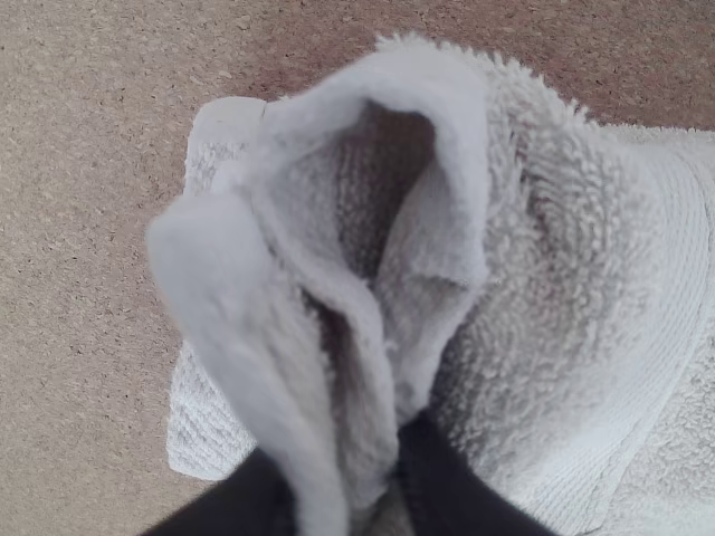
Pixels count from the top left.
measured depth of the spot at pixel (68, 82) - 4.9 inches
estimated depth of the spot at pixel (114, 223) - 5.3 inches
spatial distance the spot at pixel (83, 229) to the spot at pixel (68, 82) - 1.5 inches
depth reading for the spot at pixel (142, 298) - 5.6 inches
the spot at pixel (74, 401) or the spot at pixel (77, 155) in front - The spot at pixel (77, 155)
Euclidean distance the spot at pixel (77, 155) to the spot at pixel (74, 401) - 2.7 inches
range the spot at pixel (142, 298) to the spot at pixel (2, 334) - 1.9 inches
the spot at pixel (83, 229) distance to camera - 5.3 inches
